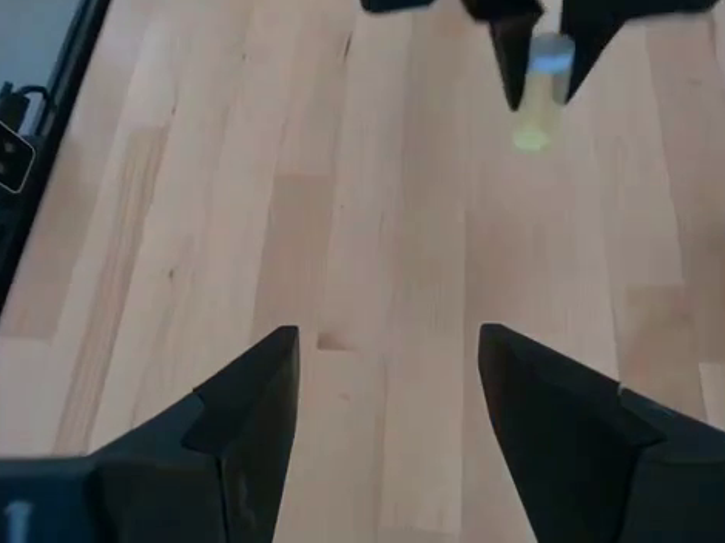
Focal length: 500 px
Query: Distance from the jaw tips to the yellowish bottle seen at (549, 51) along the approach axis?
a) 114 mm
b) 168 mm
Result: b
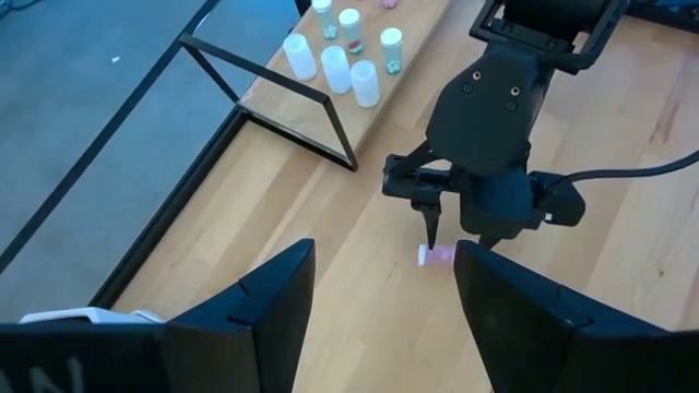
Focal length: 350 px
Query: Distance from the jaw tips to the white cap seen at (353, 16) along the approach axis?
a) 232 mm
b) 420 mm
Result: b
